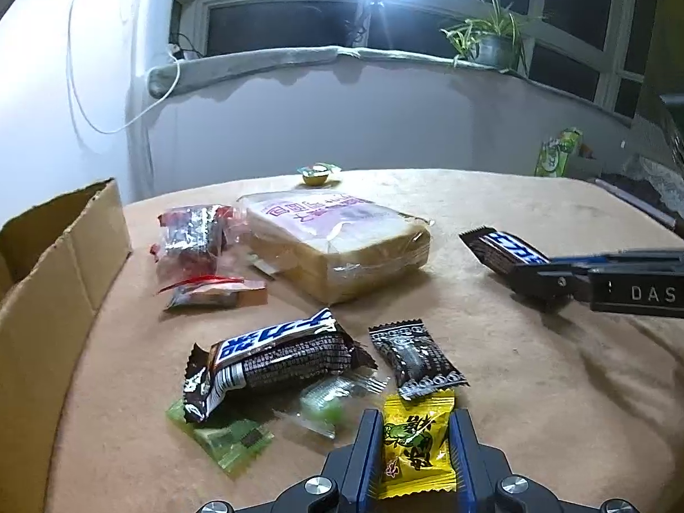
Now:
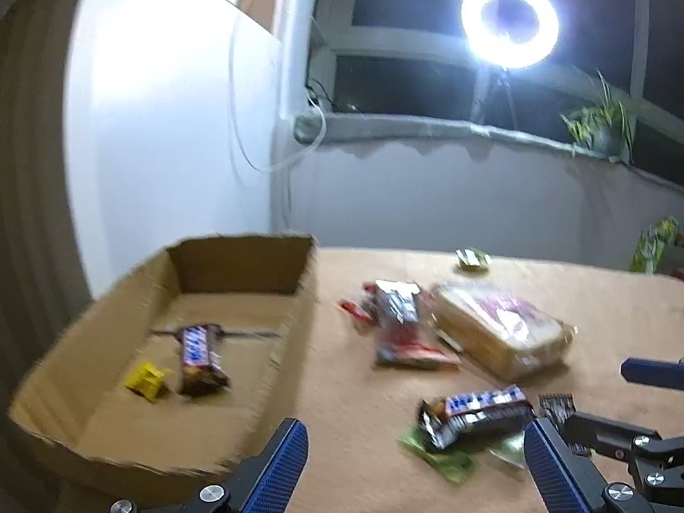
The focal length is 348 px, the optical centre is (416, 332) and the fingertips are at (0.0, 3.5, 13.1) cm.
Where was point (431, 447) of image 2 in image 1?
[193, 418]
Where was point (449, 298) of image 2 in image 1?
[254, 208]
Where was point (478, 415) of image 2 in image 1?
[258, 361]
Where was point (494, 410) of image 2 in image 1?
[282, 350]
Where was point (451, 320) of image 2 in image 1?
[261, 238]
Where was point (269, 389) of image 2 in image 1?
out of view
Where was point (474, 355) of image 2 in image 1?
[290, 277]
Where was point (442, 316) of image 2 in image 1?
[253, 236]
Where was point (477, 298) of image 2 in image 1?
[292, 203]
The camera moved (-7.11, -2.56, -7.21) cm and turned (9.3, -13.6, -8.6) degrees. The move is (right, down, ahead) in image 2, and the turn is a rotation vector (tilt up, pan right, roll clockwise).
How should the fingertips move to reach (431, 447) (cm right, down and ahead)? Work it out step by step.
Same point in image 1: (193, 418)
Lens distortion: too large to triangulate
Depth by eye ≈ 19.6 cm
Right of the camera ≈ 0.8 cm
Down from the camera ≈ 6.8 cm
From the fingertips = (right, down, depth) - fingertips = (0.8, 6.8, 19.6) - (0.0, 3.5, 13.1) = (0.8, 3.3, 6.5) cm
Between the fingers? no
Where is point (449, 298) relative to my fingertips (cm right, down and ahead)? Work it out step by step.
Same point in image 1: (254, 208)
Lens distortion: too large to triangulate
Depth by eye ≈ 29.4 cm
Right of the camera = (x - centre x) × depth / focal length = (449 - 416) × 29.4 / 348 = 2.8 cm
Down from the camera = (y - centre y) × depth / focal length = (298 - 332) × 29.4 / 348 = -2.9 cm
From the fingertips = (right, down, depth) - fingertips = (2.8, -2.9, 29.4) - (0.0, 3.5, 13.1) = (2.8, -6.4, 16.3) cm
Between the fingers? no
